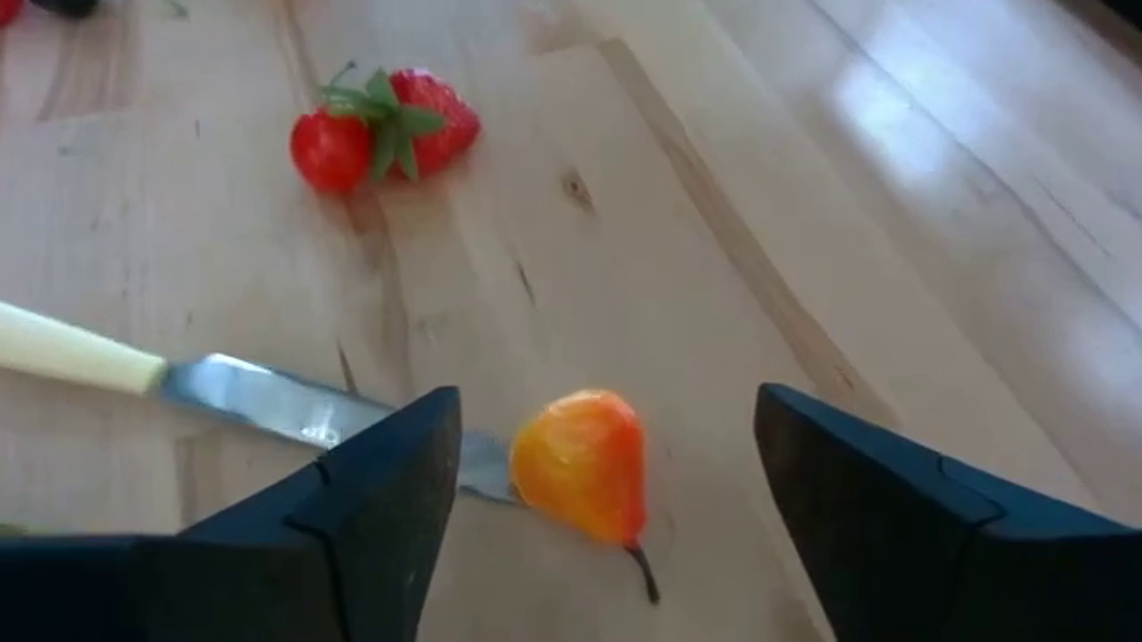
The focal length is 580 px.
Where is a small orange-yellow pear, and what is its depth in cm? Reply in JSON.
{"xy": [580, 466], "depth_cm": 12.4}
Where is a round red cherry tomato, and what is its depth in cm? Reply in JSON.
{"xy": [331, 150], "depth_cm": 17.0}
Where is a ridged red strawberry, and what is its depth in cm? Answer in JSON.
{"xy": [430, 111], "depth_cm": 16.9}
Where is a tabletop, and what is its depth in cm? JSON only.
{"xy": [839, 214], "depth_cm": 19.6}
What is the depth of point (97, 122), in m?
0.195
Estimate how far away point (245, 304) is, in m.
0.165
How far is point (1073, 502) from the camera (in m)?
0.152
